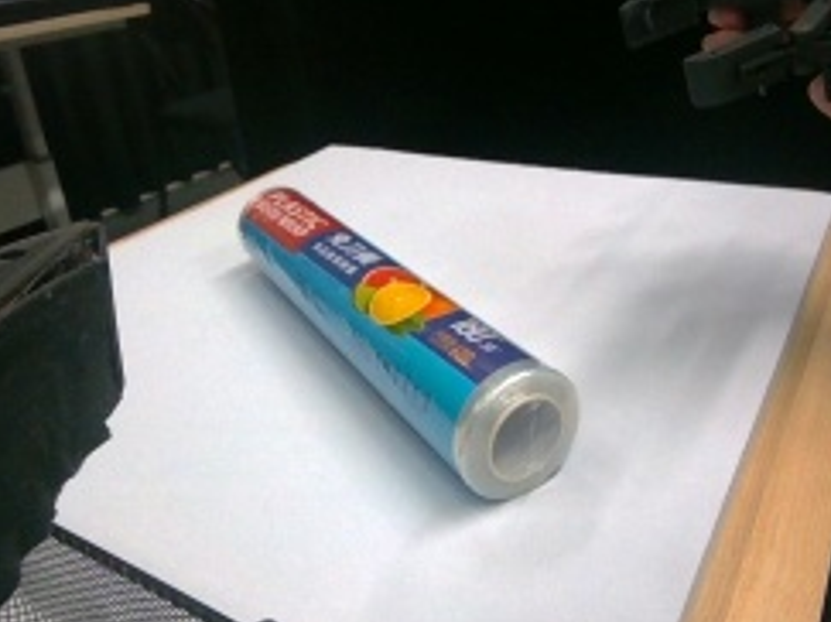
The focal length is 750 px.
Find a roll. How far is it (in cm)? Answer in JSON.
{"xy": [477, 394], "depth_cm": 29.7}
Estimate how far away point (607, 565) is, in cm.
28.0
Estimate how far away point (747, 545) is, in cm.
28.8
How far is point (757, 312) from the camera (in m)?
0.436
